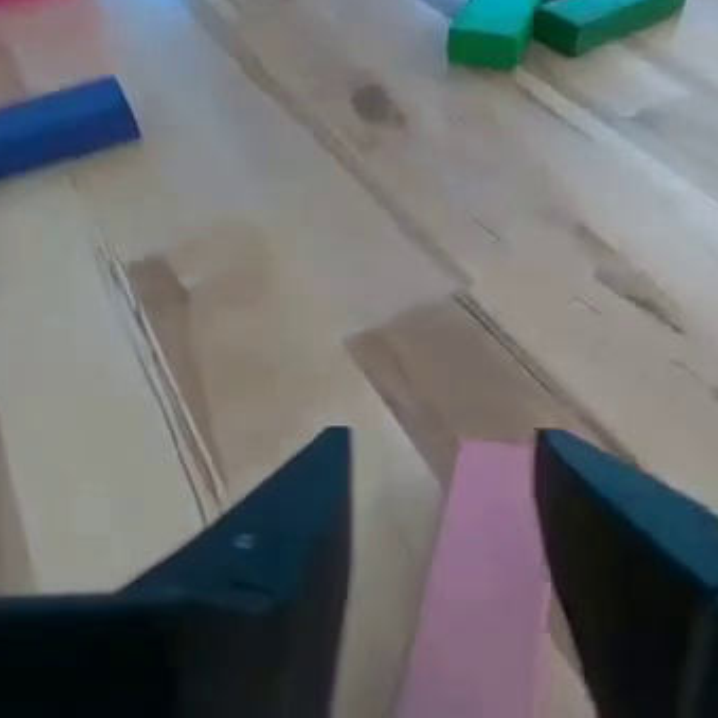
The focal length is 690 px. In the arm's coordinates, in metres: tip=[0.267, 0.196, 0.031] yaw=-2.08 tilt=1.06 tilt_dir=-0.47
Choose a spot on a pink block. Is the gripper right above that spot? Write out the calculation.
Pink block: pixel (486, 570)
Spot straight below the gripper: (458, 564)
Offset right in the picture ~ 0.005 m
Offset up in the picture ~ -0.002 m
Picture right, in the arm's axes = (cos(yaw), sin(yaw)) = (cos(-2.08), sin(-2.08)) = (-0.487, -0.873)
Picture up, in the arm's axes = (-sin(yaw), cos(yaw)) = (0.873, -0.487)
Move = offset right * picture right + offset up * picture up = 0.005 * (-0.487, -0.873) + (-0.002) * (0.873, -0.487) = (-0.004, -0.003) m
Target = tip + move = (0.267, 0.196) + (-0.004, -0.003) = (0.263, 0.193) m
Distance to move = sqrt((-0.004)**2 + (-0.003)**2) = 0.005 m
Lined up (within 0.02 m)? 0.005 < 0.02, so yes
